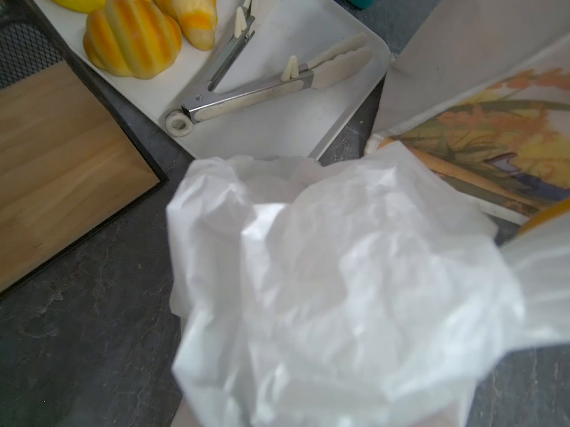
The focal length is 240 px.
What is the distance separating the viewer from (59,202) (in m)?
0.203

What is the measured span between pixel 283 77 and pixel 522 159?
213mm

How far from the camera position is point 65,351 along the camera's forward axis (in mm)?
192

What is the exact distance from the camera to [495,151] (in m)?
0.194

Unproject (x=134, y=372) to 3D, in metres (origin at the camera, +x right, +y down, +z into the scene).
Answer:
(-0.122, 0.120, 0.196)

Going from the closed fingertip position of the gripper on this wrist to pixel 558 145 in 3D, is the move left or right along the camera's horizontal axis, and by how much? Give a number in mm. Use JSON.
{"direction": "right", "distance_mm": 188}

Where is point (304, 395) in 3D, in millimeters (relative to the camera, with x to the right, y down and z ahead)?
(5, 43, 62)

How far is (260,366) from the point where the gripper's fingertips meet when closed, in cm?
3.3

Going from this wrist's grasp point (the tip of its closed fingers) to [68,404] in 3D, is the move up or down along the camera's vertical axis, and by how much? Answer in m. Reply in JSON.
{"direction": "down", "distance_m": 0.088}

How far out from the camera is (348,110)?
0.915ft

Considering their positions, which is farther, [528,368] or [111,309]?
[528,368]

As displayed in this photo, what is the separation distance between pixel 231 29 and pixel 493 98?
25.0 centimetres

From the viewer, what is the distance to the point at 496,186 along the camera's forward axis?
0.247 m

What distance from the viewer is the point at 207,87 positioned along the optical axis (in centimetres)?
22.6

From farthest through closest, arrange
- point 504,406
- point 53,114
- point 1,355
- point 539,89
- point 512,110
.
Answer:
point 504,406 > point 53,114 > point 1,355 > point 512,110 > point 539,89

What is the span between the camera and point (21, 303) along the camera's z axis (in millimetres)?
194

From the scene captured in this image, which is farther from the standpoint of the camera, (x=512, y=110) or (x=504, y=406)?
(x=504, y=406)

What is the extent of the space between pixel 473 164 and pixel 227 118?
0.241 meters

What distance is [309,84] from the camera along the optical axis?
0.258 meters

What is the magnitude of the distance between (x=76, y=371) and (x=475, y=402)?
1.154 ft

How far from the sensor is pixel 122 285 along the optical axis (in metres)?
0.208

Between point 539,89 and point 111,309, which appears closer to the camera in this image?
point 539,89

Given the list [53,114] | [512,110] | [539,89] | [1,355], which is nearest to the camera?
[539,89]

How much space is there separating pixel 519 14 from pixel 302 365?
20.5 centimetres

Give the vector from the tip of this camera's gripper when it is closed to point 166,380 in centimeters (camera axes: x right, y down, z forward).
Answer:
(-9.5, 8.0, 10.3)

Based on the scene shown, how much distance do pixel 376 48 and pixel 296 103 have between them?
0.459 ft

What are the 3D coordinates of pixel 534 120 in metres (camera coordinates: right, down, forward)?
(0.161, -0.057, 0.155)
